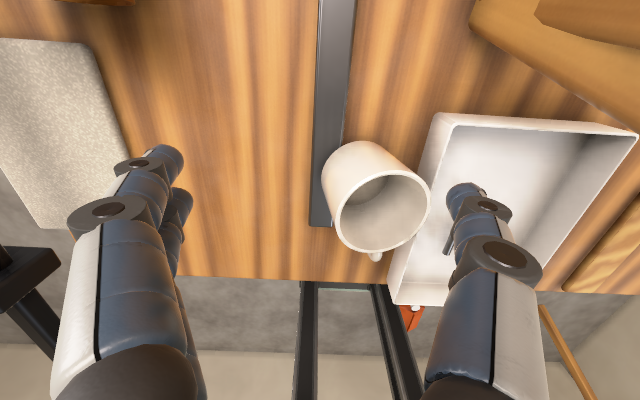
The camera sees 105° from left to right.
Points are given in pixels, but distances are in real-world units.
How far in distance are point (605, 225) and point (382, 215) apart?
0.327 m

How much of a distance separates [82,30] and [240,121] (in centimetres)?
15.4

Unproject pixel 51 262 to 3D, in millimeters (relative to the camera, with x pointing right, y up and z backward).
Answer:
(-310, -72, -287)

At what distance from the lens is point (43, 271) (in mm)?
278

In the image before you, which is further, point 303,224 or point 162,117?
point 303,224

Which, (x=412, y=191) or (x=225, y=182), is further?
(x=225, y=182)

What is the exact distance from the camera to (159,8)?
21.8 centimetres

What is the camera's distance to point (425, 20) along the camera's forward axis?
0.730 feet

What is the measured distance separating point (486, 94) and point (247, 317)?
1.993 metres

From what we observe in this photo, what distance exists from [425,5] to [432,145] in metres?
0.124

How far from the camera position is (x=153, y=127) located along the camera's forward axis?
0.272m

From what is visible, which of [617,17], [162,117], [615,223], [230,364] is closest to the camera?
[617,17]

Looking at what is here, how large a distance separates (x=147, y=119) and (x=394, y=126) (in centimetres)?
26.8

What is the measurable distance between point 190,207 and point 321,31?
19.0cm

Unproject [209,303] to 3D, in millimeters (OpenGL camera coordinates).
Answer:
(-782, -733, -1756)

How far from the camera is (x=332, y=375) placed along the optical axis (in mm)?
1967

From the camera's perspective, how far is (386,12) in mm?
219

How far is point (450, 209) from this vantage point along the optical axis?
0.121 meters

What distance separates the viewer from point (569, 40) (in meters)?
0.130

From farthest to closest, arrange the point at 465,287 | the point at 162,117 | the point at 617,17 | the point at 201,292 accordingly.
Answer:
1. the point at 201,292
2. the point at 162,117
3. the point at 617,17
4. the point at 465,287

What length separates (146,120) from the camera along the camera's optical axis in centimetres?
26.8

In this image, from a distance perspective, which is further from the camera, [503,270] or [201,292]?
[201,292]

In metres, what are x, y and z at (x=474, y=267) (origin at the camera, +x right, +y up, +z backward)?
(0.047, -0.021, -0.076)
